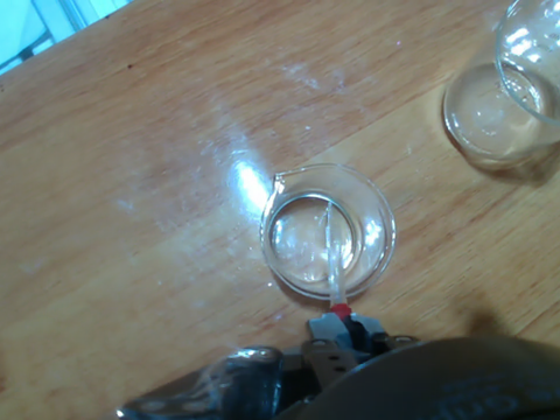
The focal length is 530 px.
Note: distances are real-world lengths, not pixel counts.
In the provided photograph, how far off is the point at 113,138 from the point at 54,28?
94 mm

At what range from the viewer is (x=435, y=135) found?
1.238 ft

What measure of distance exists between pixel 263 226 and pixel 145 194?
8.8 centimetres

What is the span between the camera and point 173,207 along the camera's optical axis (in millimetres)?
369

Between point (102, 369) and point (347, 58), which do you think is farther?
point (347, 58)

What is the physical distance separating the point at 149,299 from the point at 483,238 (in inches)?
9.16

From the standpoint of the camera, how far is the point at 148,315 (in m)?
0.360

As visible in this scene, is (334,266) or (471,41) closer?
(334,266)

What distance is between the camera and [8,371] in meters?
0.355

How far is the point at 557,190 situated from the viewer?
1.227 ft

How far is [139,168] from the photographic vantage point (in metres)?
0.372

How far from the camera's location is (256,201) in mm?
370

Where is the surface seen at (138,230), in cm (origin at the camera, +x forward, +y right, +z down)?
(36.7, -10.0, 1.4)

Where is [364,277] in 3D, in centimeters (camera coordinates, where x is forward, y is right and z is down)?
(36.4, 5.8, 4.6)

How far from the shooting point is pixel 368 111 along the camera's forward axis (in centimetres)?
37.9

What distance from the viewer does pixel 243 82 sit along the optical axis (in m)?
0.379

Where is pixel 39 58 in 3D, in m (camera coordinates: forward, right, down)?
(0.379, -0.176, -0.110)

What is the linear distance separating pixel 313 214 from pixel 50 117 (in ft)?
0.659

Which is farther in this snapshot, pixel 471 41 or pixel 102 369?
pixel 471 41

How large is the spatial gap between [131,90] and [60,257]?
12.9cm

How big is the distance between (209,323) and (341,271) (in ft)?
0.319
